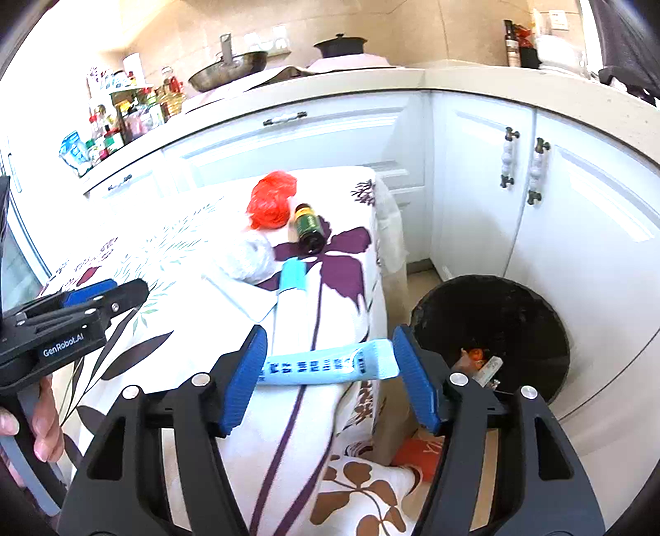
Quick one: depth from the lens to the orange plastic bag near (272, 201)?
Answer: About 240 millimeters
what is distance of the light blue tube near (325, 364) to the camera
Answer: About 124 millimeters
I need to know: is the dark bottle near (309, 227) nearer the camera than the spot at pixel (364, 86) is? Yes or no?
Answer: Yes
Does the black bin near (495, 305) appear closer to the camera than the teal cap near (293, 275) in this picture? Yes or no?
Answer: No
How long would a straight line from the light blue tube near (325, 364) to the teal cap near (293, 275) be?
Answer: About 76 millimeters
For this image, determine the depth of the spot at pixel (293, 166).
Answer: About 676 millimeters
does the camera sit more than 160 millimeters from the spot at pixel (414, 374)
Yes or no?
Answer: No
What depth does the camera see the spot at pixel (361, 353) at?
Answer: About 131 millimeters
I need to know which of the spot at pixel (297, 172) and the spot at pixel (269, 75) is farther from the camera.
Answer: The spot at pixel (269, 75)
